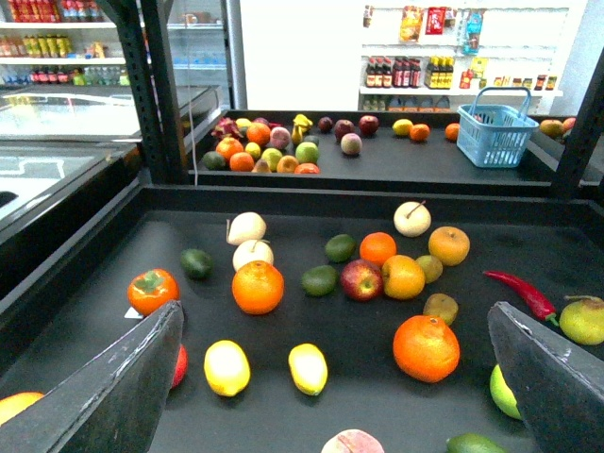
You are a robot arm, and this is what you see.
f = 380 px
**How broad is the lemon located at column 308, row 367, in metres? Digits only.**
0.057

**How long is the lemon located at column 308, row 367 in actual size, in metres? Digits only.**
0.080

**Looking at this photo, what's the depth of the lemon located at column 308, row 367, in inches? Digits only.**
22.1

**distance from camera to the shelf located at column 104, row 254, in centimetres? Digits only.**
86.0

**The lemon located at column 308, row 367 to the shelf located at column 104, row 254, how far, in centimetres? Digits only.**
57.2

